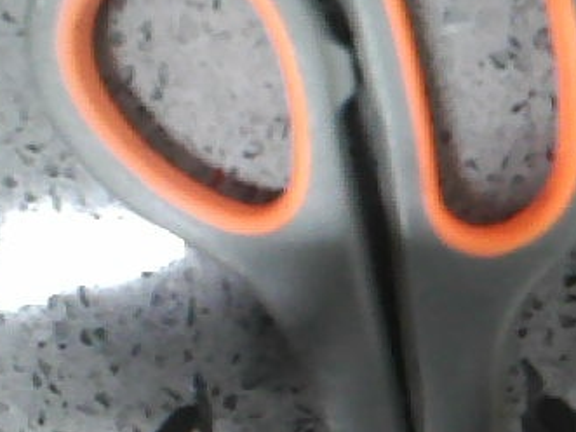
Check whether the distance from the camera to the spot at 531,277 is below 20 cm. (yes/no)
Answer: yes
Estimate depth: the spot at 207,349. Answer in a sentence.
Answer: Relative to the camera, the spot at 207,349 sits at a depth of 13.1 cm.
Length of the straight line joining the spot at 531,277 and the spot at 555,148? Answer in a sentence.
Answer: The straight-line distance between the spot at 531,277 and the spot at 555,148 is 1.8 cm.
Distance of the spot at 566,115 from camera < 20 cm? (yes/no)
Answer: yes
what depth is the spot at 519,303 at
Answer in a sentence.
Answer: In camera coordinates, the spot at 519,303 has a depth of 11.9 cm.
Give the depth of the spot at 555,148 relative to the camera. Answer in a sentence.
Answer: The depth of the spot at 555,148 is 11.7 cm.
